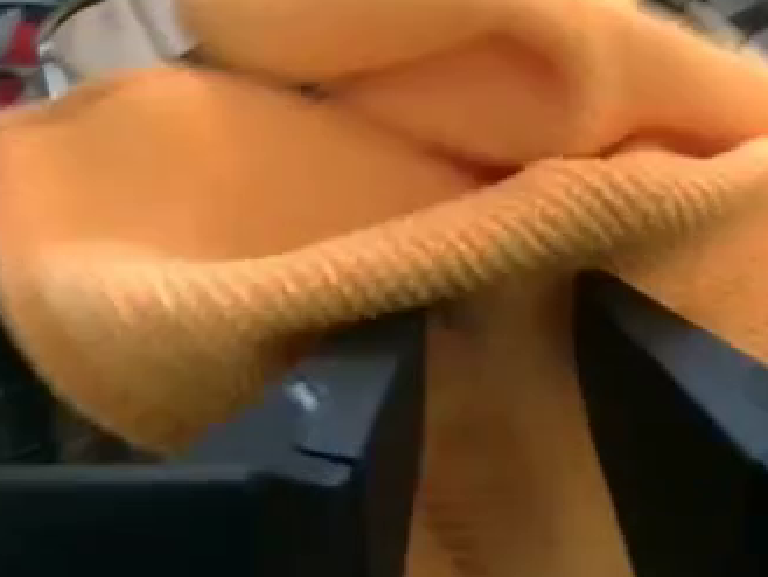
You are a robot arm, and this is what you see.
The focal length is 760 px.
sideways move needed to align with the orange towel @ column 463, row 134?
Left 0.8 centimetres

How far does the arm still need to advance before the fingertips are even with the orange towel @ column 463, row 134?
1.6 centimetres

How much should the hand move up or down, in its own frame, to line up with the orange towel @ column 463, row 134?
Up 2.3 centimetres

